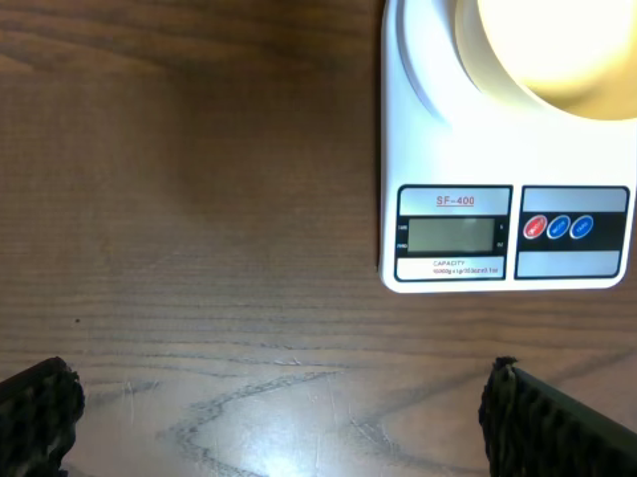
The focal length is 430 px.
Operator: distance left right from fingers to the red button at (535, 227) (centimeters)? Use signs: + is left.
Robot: -14.5
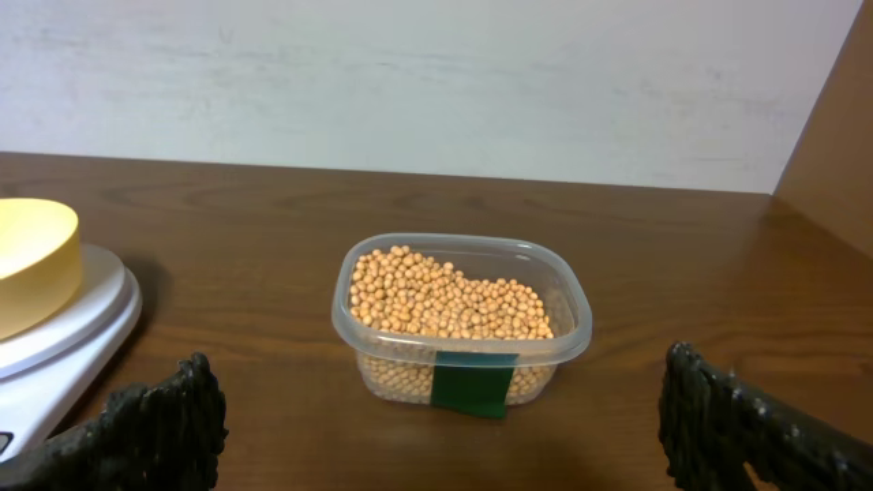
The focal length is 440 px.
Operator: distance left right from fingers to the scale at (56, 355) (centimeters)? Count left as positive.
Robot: +23.5
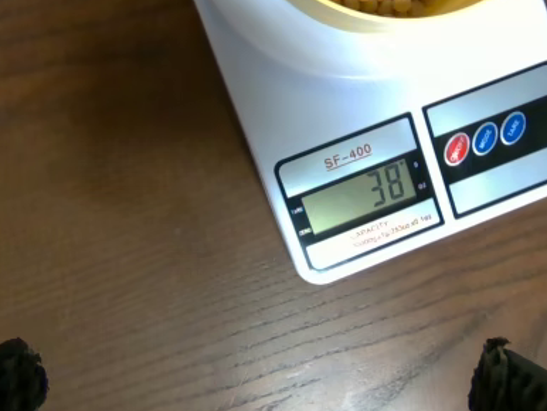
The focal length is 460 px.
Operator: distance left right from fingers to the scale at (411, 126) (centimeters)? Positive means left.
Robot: -6.8
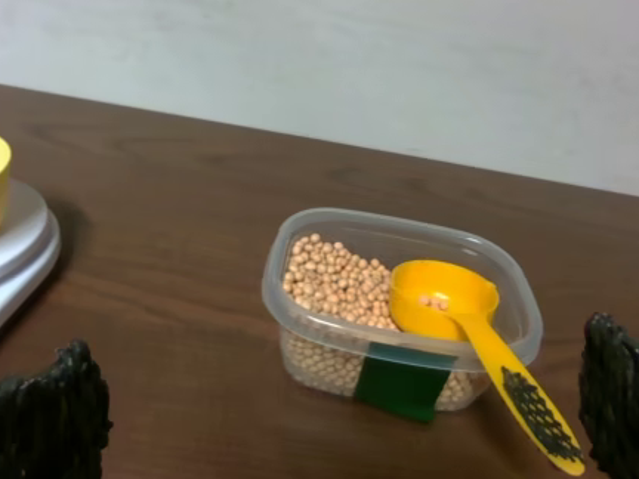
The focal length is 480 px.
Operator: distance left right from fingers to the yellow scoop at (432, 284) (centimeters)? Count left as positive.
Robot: -6.6
